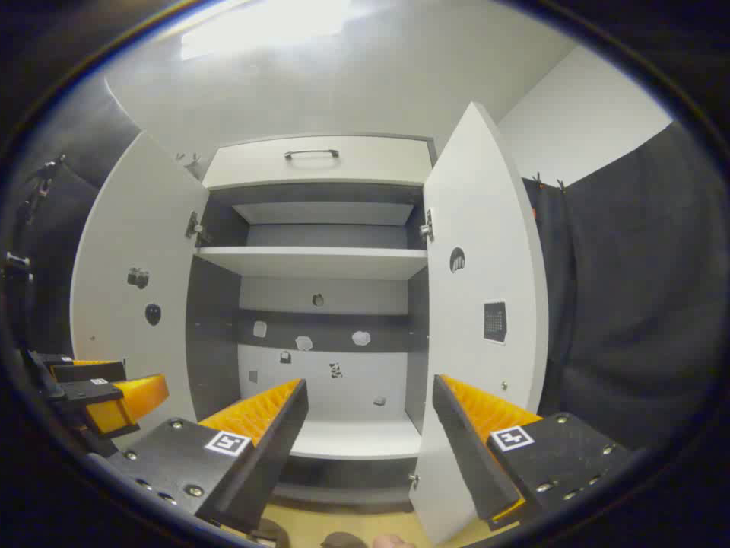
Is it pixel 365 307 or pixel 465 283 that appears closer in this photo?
pixel 465 283

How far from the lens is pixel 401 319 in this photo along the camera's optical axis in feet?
2.148

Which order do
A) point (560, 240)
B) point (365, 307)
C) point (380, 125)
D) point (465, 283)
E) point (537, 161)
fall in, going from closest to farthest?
point (465, 283)
point (365, 307)
point (560, 240)
point (537, 161)
point (380, 125)

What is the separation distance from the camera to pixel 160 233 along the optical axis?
30.6cm

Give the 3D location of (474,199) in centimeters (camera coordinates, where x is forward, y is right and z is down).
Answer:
(24.7, 12.5, -9.7)

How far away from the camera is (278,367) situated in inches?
24.00

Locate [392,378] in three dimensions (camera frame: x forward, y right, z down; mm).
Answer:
(613, 76, 327)

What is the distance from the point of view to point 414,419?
0.495 meters

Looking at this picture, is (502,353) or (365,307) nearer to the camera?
(502,353)

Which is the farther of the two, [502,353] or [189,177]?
[189,177]

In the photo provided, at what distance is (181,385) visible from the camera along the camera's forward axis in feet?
1.060

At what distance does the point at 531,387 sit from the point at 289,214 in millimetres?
658

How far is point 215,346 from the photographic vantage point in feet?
1.627

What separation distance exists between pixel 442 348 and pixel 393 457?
0.289 m

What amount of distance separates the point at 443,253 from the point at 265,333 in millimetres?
541

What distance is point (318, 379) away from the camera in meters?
0.606

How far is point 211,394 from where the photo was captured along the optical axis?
0.432 m

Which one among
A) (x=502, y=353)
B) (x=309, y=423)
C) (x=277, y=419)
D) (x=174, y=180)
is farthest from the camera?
(x=309, y=423)

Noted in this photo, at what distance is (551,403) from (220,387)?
111.1 cm

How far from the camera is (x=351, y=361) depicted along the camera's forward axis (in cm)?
62.2

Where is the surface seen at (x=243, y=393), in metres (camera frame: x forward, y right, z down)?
(0.584, -0.365, 0.401)

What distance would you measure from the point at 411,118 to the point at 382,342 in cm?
169.6

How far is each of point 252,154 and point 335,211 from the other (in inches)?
10.77
